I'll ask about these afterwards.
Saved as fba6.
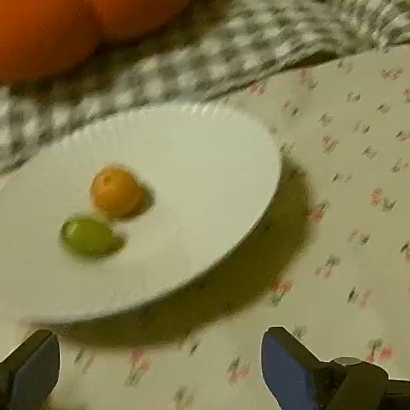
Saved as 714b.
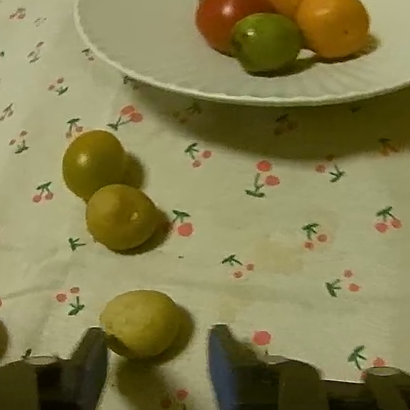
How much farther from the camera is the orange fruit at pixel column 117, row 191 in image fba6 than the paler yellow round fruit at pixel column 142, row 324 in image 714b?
0.174 m.
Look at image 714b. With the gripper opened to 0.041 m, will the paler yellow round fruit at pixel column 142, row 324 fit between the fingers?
Yes.
